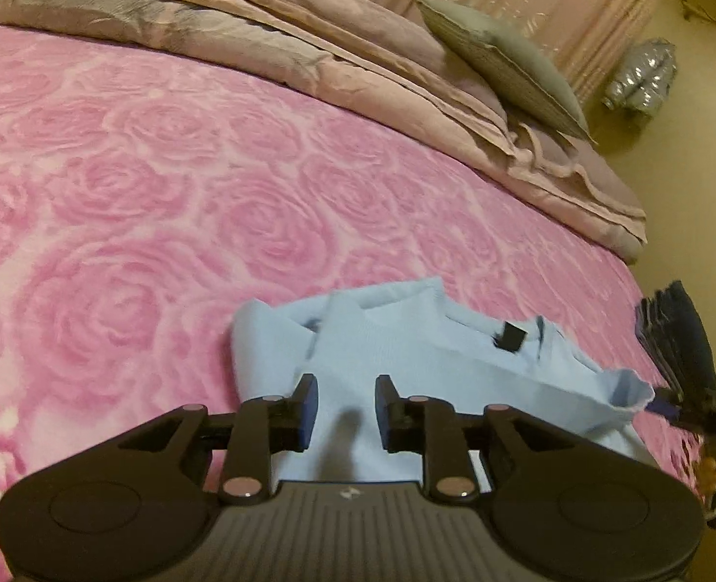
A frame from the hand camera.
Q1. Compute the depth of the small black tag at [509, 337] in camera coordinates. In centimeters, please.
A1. ~33.5 cm.

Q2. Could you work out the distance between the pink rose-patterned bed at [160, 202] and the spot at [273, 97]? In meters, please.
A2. ~0.301 m.

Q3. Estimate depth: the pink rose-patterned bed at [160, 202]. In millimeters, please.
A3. ~243 mm.

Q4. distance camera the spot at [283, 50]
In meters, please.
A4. ~0.455 m.

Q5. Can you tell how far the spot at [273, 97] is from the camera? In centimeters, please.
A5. ~45.7 cm.

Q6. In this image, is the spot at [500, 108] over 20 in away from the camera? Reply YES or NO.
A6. YES.

